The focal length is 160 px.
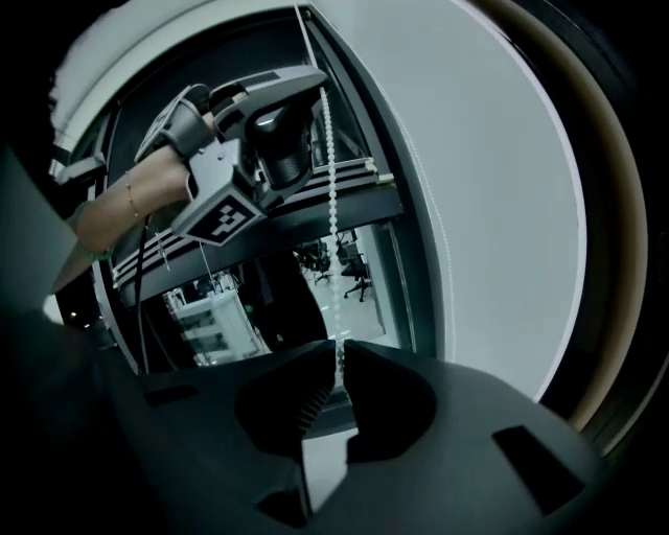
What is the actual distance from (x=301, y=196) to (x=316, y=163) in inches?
3.22

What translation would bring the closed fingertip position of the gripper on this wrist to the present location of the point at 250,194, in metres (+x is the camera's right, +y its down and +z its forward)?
(-0.063, -0.110, 0.007)

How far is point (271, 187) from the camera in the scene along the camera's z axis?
132mm

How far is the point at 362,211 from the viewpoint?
0.31 m

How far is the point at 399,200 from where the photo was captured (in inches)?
12.37

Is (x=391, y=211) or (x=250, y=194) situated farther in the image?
(x=391, y=211)

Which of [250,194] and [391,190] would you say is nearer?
[250,194]

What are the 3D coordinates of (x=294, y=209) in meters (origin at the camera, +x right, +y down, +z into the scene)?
(-0.081, -0.108, 0.291)

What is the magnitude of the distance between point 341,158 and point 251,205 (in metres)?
0.26

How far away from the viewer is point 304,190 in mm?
277

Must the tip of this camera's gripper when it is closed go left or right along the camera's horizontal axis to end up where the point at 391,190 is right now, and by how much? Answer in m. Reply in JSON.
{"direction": "right", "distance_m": 0.125}

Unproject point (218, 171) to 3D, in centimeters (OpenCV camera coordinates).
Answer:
(-7.8, -6.3, 8.2)

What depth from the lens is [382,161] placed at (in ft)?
0.93

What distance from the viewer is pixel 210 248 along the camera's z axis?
0.28m

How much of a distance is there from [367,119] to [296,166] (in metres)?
0.29

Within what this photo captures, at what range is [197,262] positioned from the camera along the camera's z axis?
27.9 cm

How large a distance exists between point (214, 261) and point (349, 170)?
33.6cm

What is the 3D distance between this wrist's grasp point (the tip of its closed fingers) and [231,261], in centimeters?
28.6

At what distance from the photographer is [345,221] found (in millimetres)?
307

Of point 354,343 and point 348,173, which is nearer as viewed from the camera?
point 354,343

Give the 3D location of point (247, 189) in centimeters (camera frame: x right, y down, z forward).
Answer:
(-7.0, -6.0, 10.8)

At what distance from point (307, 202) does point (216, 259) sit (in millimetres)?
225

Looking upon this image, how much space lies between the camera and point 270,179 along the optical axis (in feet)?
0.42
